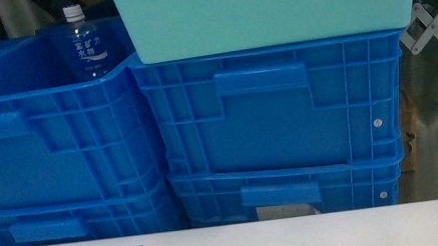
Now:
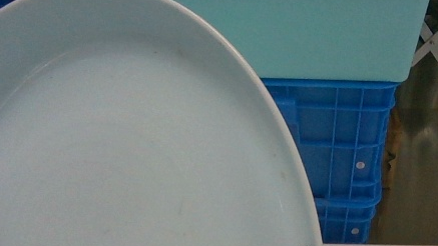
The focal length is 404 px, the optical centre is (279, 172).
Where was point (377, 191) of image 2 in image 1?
[399, 148]
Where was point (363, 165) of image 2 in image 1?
[380, 122]
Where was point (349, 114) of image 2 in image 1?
[358, 69]
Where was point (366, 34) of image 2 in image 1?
out of view
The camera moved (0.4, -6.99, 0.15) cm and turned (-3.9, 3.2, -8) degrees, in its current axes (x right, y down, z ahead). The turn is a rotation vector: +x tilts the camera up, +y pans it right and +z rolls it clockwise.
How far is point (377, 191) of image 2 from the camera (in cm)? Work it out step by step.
In image 1: (399, 148)
Lens distortion: small
Corrected for the turn = (399, 148) rotated by (3.9, -3.2, 8) degrees = (379, 136)
Shift in y = 136 - 191 = -55 px
Pixels from centre = 136 - 172 = -36 px
Depth = (focal length * move down - pixels from centre * move ahead) / shift = (404 * (-6.99) - (-36) * 0.15) / (-55) = (-2823.96 - (-5.4)) / (-55) = -2818.56 / (-55) = 51.2 cm
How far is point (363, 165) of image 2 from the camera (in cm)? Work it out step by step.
In image 1: (380, 122)
Lens distortion: small
Corrected for the turn = (380, 122) rotated by (3.9, -3.2, 8) degrees = (365, 108)
Shift in y = 108 - 165 = -57 px
Pixels from centre = 108 - 172 = -64 px
Depth = (focal length * move down - pixels from centre * move ahead) / shift = (404 * (-6.99) - (-64) * 0.15) / (-57) = (-2823.96 - (-9.6)) / (-57) = -2814.36 / (-57) = 49.4 cm
